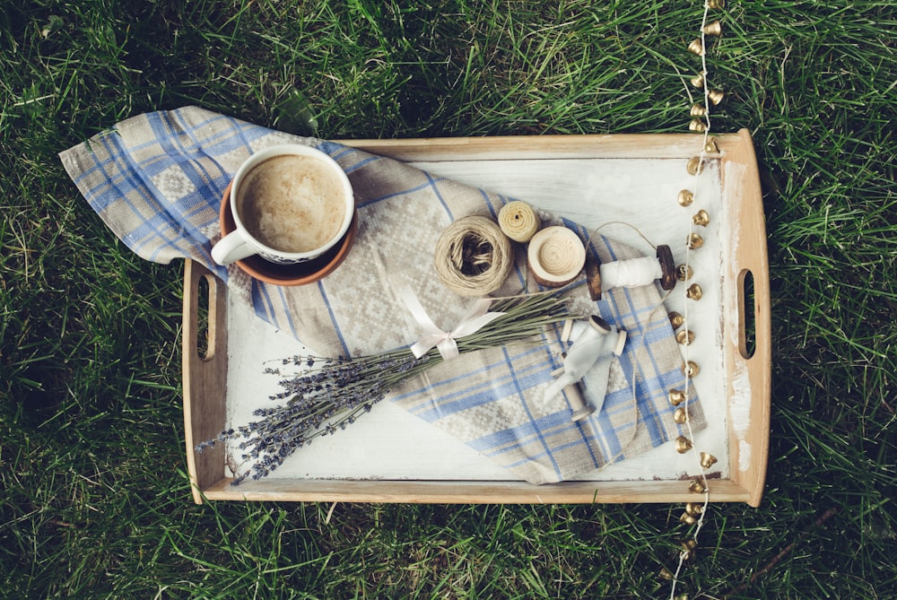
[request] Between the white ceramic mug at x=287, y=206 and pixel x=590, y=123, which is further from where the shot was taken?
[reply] pixel x=590, y=123
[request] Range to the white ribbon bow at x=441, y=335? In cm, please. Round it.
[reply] 66
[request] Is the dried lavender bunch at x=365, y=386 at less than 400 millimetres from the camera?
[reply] No
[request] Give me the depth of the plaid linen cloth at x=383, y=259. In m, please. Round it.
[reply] 0.68
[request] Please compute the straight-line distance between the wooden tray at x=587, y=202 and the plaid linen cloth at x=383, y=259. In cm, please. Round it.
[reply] 18
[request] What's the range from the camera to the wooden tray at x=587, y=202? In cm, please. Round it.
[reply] 69
